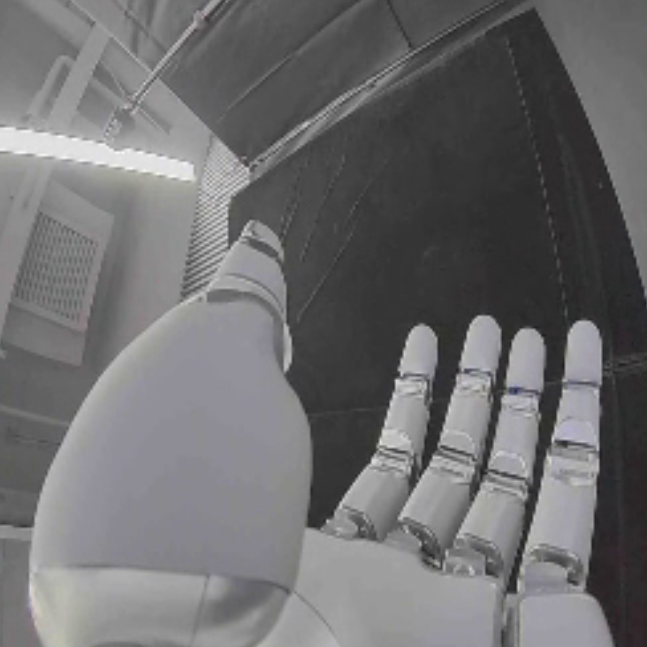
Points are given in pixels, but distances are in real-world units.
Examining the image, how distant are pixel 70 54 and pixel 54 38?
0.535 ft

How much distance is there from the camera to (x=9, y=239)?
1.498 m

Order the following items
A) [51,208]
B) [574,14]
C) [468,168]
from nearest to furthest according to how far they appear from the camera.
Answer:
1. [574,14]
2. [468,168]
3. [51,208]

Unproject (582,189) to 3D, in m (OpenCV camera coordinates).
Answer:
(0.561, -0.232, 0.653)

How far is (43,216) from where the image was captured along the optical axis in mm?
1702

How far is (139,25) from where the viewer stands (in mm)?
1049

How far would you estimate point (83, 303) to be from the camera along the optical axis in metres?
1.896

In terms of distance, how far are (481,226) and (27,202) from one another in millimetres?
2210

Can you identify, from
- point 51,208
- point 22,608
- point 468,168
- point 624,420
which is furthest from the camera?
point 51,208

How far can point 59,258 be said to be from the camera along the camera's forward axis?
1779 mm

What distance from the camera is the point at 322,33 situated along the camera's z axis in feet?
3.335

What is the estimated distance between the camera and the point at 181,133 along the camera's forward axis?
234.5cm

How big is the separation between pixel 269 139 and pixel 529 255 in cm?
105.7

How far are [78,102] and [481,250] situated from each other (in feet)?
8.414

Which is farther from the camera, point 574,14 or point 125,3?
point 125,3

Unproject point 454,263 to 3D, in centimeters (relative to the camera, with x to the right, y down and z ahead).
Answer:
(28.3, -10.3, 75.1)

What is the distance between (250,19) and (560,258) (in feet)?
3.424

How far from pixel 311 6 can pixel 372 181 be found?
0.529 m

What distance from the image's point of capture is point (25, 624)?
115.8 cm

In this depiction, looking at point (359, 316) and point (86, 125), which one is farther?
point (86, 125)

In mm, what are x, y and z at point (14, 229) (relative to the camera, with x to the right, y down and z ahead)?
(-1692, -422, 1524)

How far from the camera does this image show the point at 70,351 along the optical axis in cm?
180.8

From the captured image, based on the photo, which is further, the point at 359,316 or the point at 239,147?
the point at 239,147
